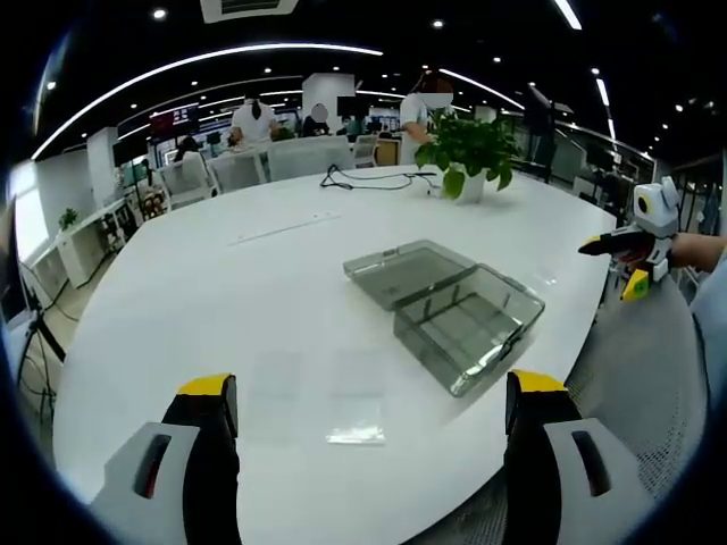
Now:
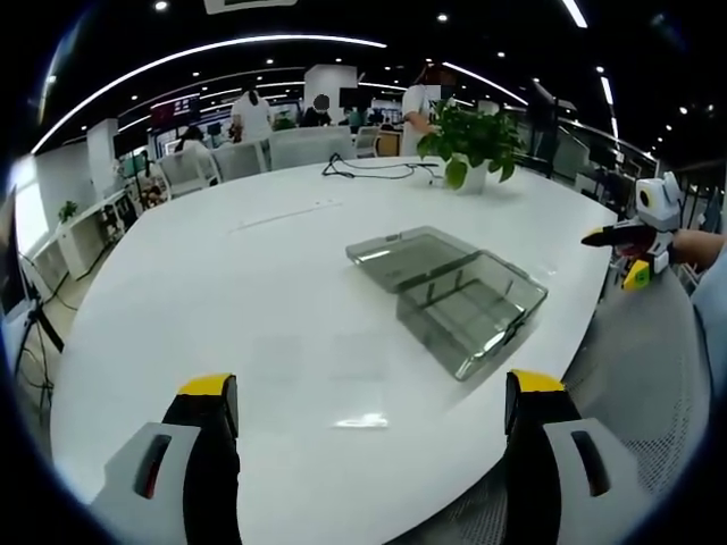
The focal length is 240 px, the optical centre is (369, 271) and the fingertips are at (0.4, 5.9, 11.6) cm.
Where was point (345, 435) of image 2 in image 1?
[344, 450]
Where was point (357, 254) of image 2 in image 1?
[354, 270]
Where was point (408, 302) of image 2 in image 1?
[404, 319]
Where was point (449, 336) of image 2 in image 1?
[444, 354]
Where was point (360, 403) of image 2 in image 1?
[358, 420]
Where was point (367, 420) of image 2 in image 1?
[365, 436]
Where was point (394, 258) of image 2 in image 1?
[391, 273]
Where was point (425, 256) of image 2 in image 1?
[422, 271]
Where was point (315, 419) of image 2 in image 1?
[313, 434]
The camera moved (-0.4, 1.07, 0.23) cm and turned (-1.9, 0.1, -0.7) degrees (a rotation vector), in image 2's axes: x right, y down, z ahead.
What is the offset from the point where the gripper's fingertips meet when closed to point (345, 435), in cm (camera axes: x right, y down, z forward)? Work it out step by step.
In image 1: (344, 450)
Lens distortion: too large to triangulate
Depth: about 16.0 cm
Right of the camera: about -1.9 cm
Down from the camera: about 13.2 cm
From the fingertips = (right, down, depth) - fingertips = (-1.9, 13.2, 16.0) - (0.4, 5.9, 11.6) = (-2.3, 7.3, 4.4) cm
Between the fingers? no
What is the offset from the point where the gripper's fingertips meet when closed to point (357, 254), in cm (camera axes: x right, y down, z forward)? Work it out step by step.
In image 1: (354, 270)
Lens distortion: small
Without the rotation = (354, 270) rotated by (1.9, -0.1, 0.7) degrees = (354, 262)
Parallax in y = 262 - 254 = 8 px, too small to triangulate
Depth: about 32.7 cm
Right of the camera = (x - centre x) * depth / focal length = (357 - 369) * 32.7 / 240 = -1.6 cm
Down from the camera = (y - centre y) * depth / focal length = (254 - 271) * 32.7 / 240 = -2.3 cm
From the fingertips = (right, down, depth) - fingertips = (-1.6, -2.3, 32.7) - (0.4, 5.9, 11.6) = (-2.0, -8.2, 21.1) cm
Between the fingers? no
